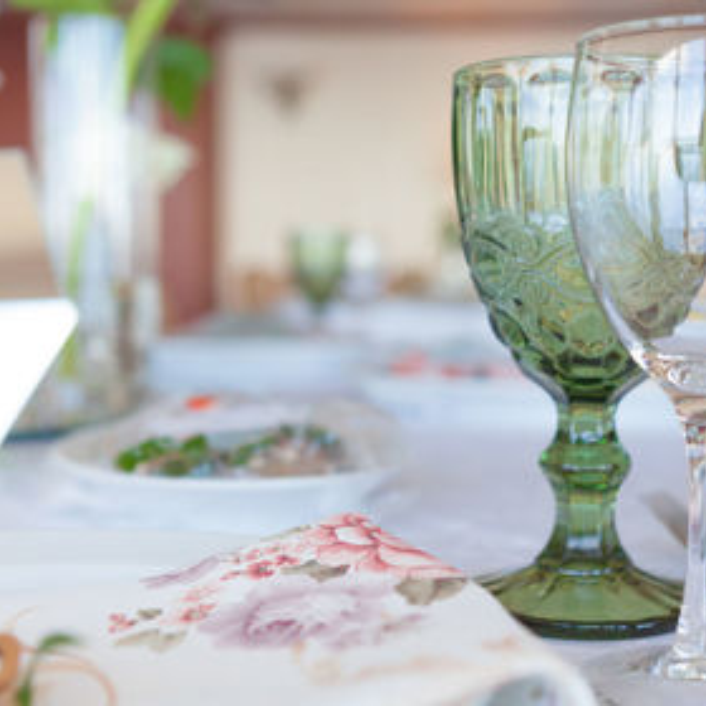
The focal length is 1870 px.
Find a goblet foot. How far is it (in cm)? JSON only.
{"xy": [588, 601], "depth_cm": 61.3}
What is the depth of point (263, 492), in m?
0.734
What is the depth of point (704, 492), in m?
0.557
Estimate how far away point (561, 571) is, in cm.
63.4
